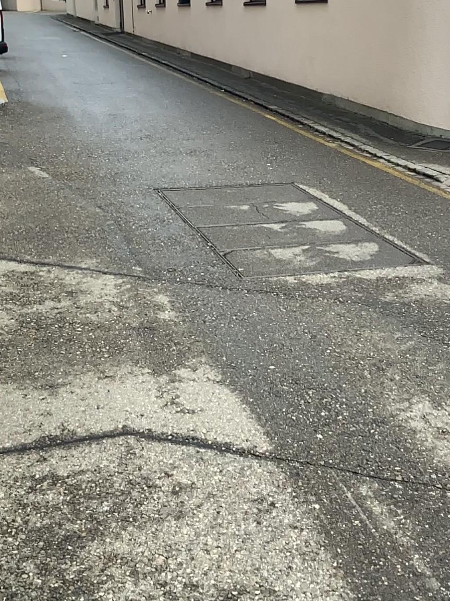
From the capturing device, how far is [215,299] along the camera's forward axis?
167 inches

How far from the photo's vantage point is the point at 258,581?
2.29m

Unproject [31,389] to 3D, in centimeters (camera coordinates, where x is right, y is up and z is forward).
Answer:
(-76, -35, 329)

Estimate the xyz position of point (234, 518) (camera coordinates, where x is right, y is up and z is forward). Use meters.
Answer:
(0.03, -0.65, 2.55)

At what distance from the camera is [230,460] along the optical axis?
9.35ft

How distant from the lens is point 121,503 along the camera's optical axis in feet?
8.56

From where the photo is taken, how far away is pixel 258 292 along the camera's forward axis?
14.4ft

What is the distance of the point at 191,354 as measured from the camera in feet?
11.9

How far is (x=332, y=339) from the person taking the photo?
3.83 meters

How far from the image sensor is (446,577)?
2.32 m

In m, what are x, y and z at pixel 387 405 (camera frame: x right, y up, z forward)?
(0.63, -0.40, 3.24)

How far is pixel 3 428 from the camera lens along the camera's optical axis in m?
3.01
